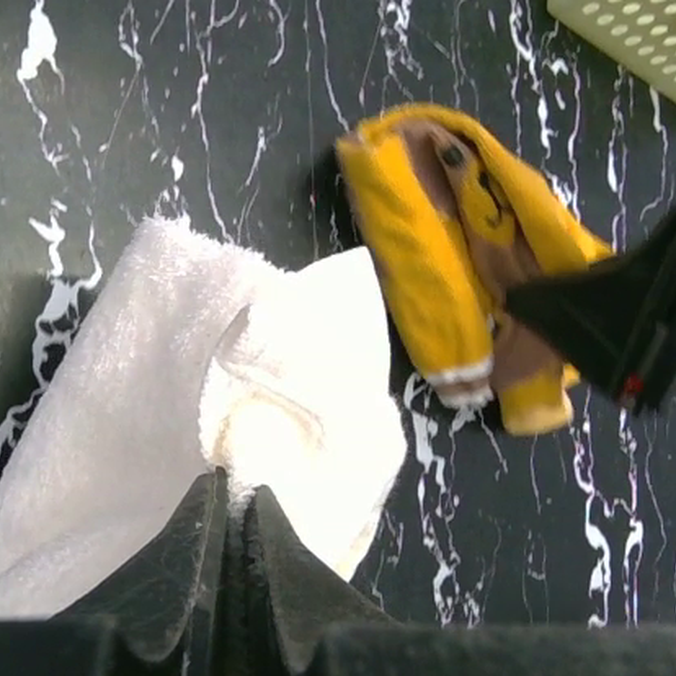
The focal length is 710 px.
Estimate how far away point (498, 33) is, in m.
0.398
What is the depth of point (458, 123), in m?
0.340
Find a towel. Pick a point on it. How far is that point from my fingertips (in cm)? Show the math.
Where the fingertips would meet: at (236, 488), depth ≈ 14.9 cm
Towel: at (472, 229), depth ≈ 35.1 cm
Forward = object depth - fingertip depth = 35.1 - 14.9 = 20.2 cm
Right of the fingertips ≈ 11.5 cm
Down from the fingertips ≈ -10.3 cm
Total distance = √(forward² + right² + down²) = √(20.2² + 11.5² + (-10.3)²) = 25.4 cm
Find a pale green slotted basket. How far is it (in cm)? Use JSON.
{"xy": [663, 40], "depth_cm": 42.1}
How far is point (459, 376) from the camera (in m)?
0.347
